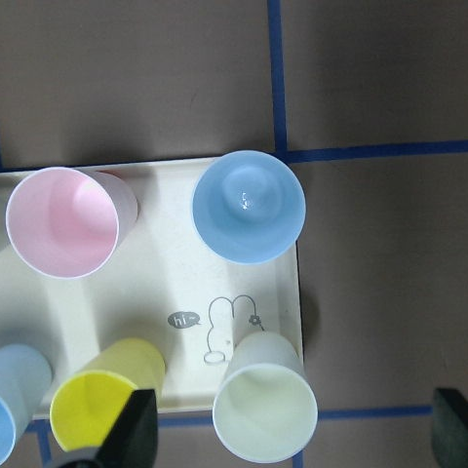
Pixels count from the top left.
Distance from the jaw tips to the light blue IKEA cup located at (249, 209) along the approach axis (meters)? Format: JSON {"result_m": 0.231}
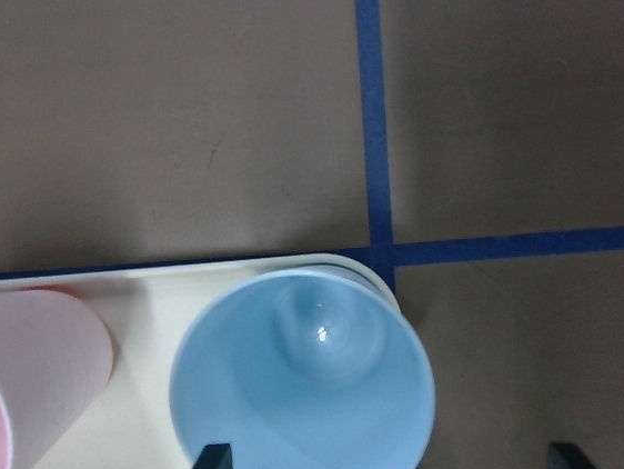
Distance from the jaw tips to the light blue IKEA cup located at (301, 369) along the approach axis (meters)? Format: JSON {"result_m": 0.073}
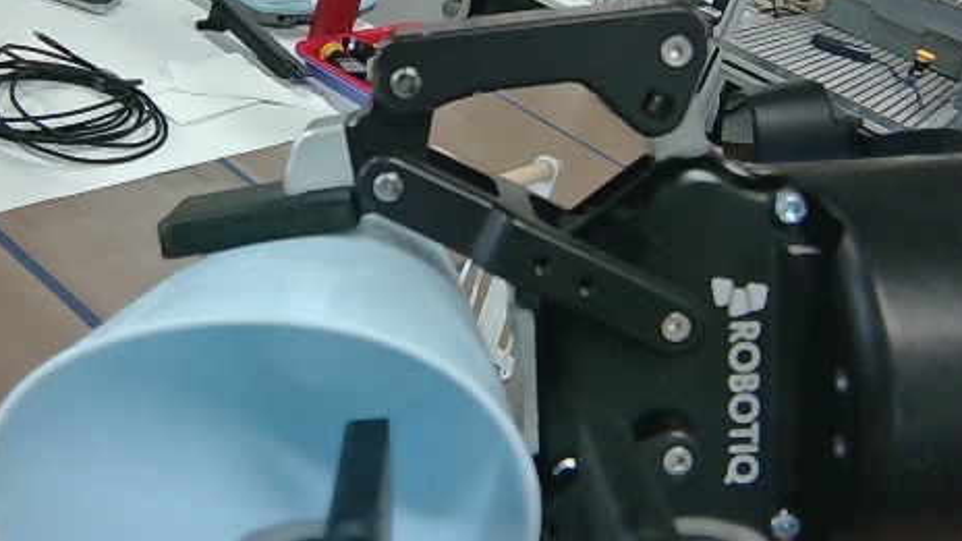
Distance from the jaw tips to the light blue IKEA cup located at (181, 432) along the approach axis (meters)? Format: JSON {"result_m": 0.020}
